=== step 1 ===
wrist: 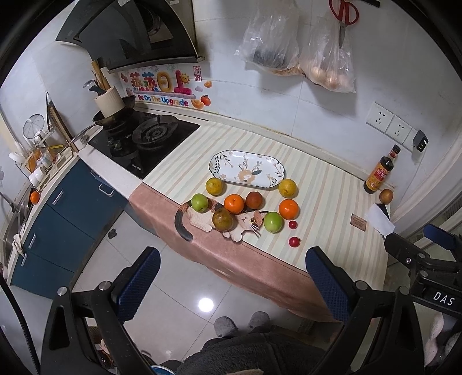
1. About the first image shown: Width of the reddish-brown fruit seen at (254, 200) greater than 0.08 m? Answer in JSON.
{"answer": false}
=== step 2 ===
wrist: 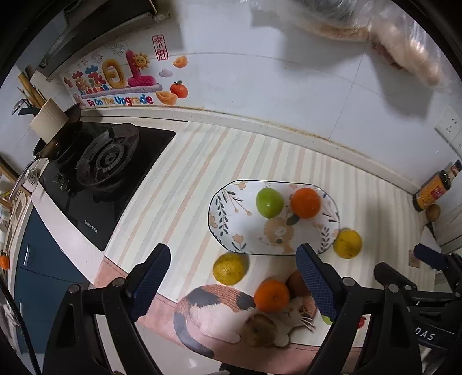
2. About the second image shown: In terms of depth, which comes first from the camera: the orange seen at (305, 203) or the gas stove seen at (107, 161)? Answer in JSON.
{"answer": "orange"}
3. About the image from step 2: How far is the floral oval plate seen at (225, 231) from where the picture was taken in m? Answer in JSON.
{"answer_m": 0.351}
